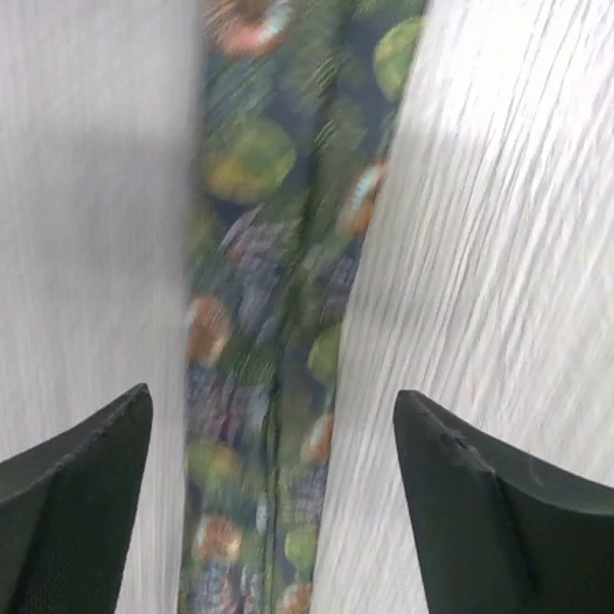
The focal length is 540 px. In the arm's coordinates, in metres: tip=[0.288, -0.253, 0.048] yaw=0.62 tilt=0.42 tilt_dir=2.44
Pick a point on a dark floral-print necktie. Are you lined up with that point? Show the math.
Dark floral-print necktie: pixel (305, 74)
Spot straight below the gripper: (290, 339)
Gap right in the picture ~ 0.003 m
Gap up in the picture ~ 0.080 m
Picture right, in the arm's axes = (cos(yaw), sin(yaw)) = (cos(0.62), sin(0.62)) = (0.814, 0.581)
Picture up, in the arm's axes = (-sin(yaw), cos(yaw)) = (-0.581, 0.814)
Move = gap right * picture right + gap up * picture up = 0.003 * (0.814, 0.581) + 0.080 * (-0.581, 0.814) = (-0.044, 0.067) m
Goal = tip + move = (0.288, -0.253) + (-0.044, 0.067) = (0.244, -0.186) m
Distance to move = sqrt((-0.044)**2 + 0.067**2) = 0.080 m
Lined up (within 0.02 m)? 0.080 >= 0.02, so no
